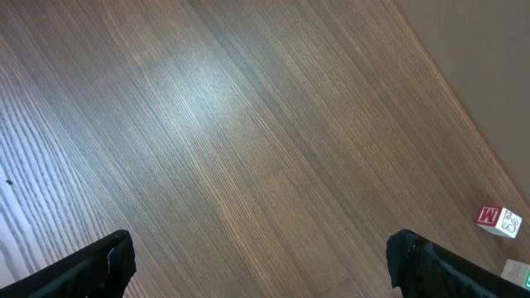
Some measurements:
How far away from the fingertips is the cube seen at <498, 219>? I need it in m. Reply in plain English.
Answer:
I estimate 0.402 m.
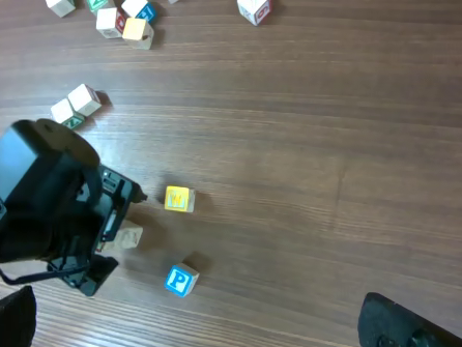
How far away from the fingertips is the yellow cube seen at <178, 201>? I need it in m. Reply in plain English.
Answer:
I estimate 0.330 m.
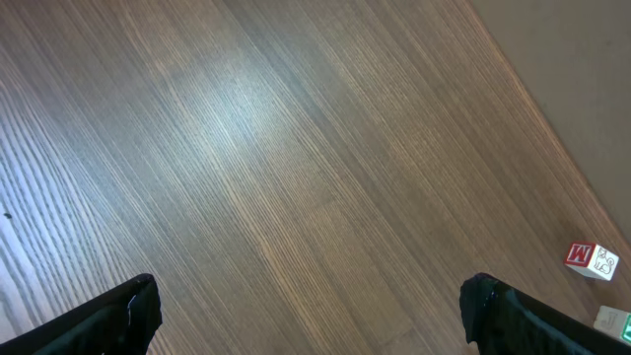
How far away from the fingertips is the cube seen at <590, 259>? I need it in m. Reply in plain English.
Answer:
I estimate 0.401 m.
